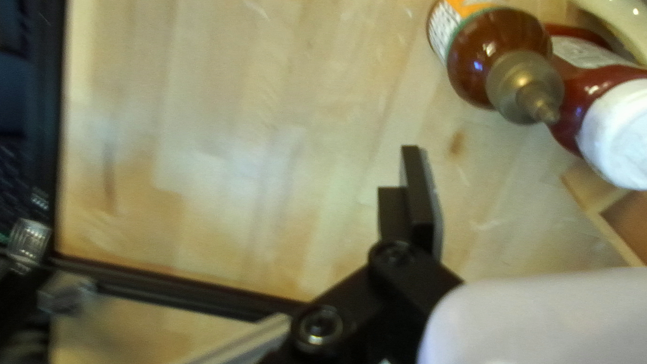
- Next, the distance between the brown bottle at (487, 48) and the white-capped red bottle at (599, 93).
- Approximately 0.062 metres.
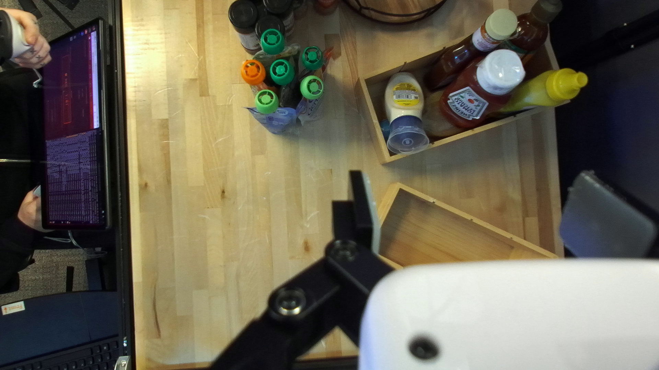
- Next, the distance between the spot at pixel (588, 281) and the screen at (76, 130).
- Approximately 0.766 metres.
